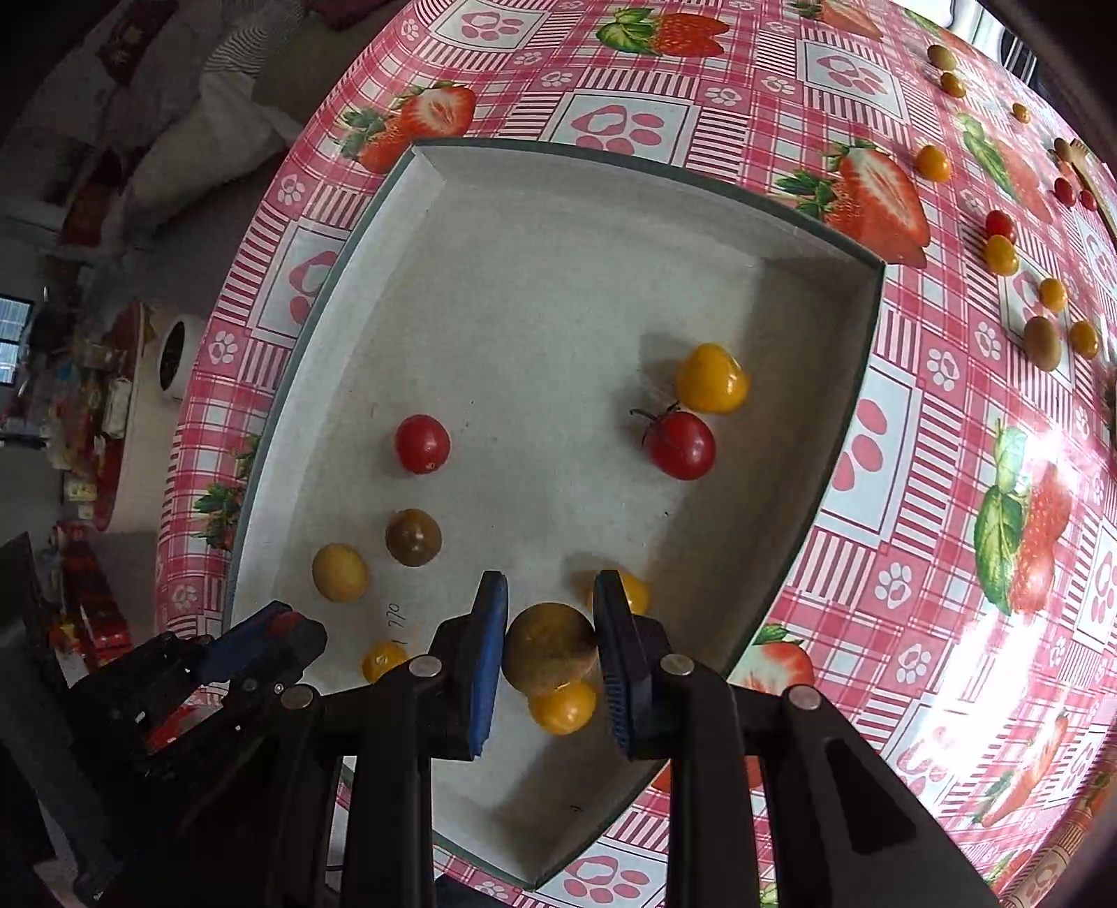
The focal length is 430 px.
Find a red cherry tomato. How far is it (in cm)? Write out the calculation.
Location: (420, 436)
Edges: (398, 457), (445, 429)
Apparent size = √((445 − 398)² + (457 − 429)²) = 55 px
True size ≈ 2.1 cm
Distance = focal length × true size / apparent size = 430 × 2.1 / 55 = 16.4 cm
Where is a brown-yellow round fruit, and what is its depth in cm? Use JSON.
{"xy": [339, 572], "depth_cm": 16.4}
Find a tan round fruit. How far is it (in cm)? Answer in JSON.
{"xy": [549, 641], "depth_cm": 10.6}
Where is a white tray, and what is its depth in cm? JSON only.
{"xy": [521, 295], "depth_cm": 16.9}
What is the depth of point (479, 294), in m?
0.175
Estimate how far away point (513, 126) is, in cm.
18.0
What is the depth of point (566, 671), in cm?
10.5
